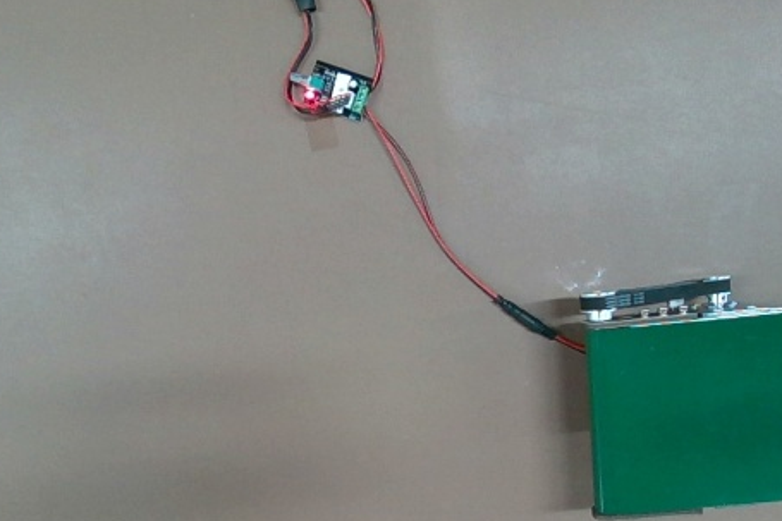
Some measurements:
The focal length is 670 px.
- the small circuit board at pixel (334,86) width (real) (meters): 0.033
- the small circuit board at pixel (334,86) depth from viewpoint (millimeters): 532
